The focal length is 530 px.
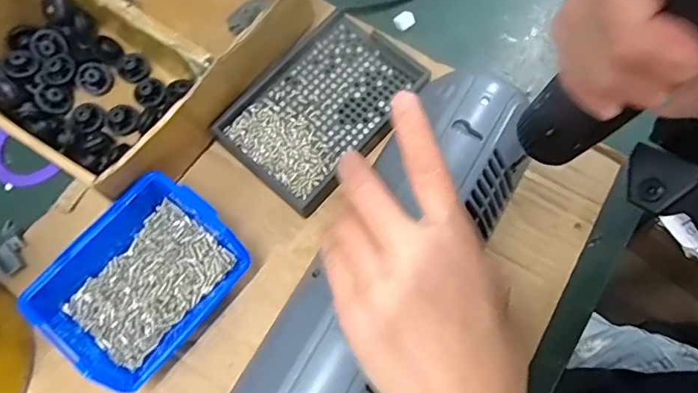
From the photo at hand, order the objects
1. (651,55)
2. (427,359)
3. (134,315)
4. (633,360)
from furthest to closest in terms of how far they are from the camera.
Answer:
(633,360) → (134,315) → (427,359) → (651,55)

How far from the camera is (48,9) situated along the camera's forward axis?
0.386 meters

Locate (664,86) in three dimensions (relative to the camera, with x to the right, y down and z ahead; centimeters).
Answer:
(10.3, -3.6, 17.0)

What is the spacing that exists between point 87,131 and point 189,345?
6.68 inches

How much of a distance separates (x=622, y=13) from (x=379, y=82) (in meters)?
0.231

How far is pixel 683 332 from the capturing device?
601 millimetres

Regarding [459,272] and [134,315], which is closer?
[459,272]

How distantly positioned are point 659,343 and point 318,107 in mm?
362

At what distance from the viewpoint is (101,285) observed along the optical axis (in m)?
0.333

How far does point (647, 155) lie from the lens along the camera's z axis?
0.250 m

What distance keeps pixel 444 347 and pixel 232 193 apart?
0.673ft

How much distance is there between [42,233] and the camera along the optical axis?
1.185 feet

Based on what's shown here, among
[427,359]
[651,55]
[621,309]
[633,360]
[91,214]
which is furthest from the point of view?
[621,309]

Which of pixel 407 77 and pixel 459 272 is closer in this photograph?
pixel 459 272

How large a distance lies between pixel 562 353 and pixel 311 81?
0.249 metres

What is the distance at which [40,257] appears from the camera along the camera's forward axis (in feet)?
1.163

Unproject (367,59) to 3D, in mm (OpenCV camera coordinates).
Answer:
(14, -101, 387)

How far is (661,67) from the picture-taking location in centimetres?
16.4

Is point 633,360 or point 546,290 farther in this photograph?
point 633,360

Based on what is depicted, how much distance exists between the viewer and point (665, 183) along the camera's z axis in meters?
0.246

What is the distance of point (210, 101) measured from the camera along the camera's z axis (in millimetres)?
356

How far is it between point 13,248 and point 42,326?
0.081 meters

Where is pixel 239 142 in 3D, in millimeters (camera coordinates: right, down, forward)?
(-76, -38, 365)
